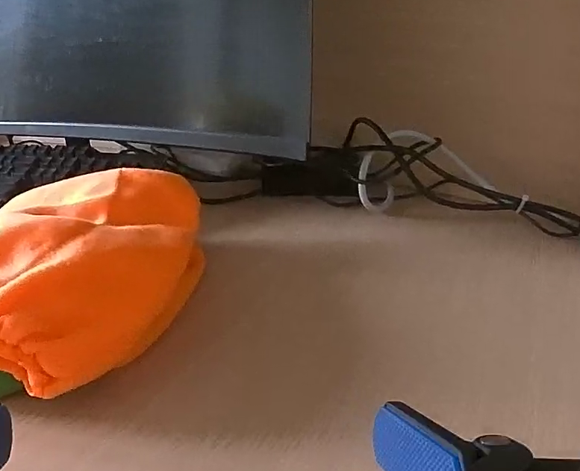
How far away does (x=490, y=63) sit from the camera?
0.544 m

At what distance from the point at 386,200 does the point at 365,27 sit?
0.191m

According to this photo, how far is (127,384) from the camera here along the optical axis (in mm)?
327

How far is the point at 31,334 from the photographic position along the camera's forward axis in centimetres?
27.7

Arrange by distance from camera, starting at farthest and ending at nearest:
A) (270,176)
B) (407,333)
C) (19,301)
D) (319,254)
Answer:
1. (270,176)
2. (319,254)
3. (407,333)
4. (19,301)

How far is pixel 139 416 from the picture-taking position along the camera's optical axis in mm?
300

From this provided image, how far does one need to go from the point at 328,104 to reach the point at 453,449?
1.899 ft

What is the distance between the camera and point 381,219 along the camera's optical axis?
0.566 metres

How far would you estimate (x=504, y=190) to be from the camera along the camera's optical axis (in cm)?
58.8

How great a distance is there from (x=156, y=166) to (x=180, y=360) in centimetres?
31.0

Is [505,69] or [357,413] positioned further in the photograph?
[505,69]

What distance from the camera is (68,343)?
0.288 m

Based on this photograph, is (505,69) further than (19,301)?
Yes

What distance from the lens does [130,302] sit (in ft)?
1.064

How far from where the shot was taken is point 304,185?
2.050ft

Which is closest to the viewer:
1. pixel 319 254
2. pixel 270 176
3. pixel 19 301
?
pixel 19 301

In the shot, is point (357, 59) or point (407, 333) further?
point (357, 59)

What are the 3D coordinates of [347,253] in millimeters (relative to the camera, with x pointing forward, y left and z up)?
(498, -51, -16)

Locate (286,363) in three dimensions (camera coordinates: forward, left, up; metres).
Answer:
(0.351, 0.001, -0.081)

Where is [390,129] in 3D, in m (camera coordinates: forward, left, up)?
(0.619, -0.116, 0.119)

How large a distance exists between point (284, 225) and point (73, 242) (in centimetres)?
25.4

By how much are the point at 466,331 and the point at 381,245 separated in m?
0.147

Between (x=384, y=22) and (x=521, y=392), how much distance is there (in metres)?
0.414
